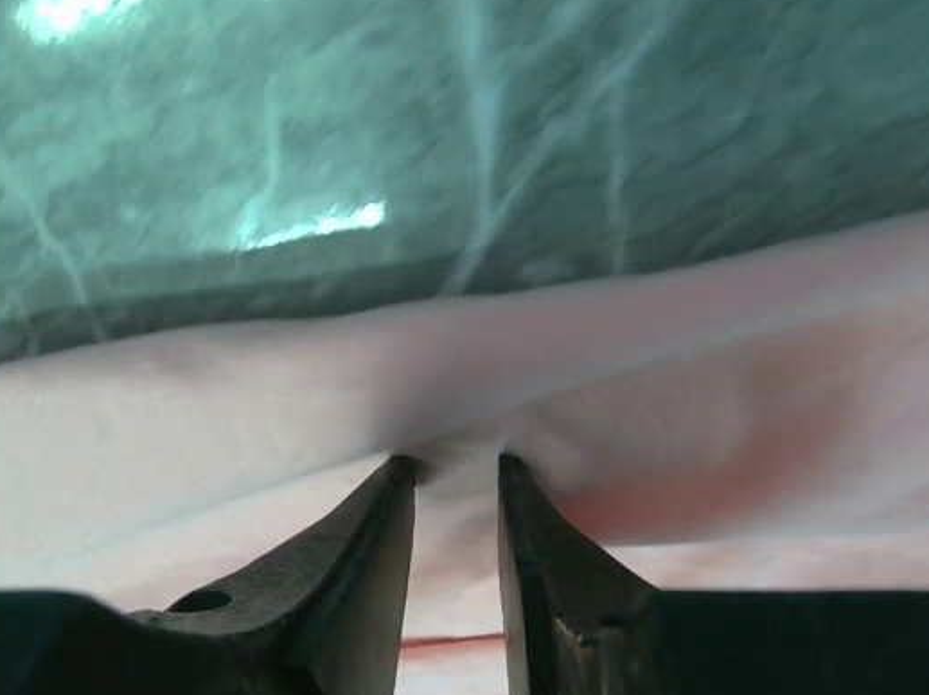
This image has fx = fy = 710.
What lateral offset separates the pink cloth at (802, 415) from the gripper's fingertips (centimeters)? Round it.
I'd say 6 cm to the right.
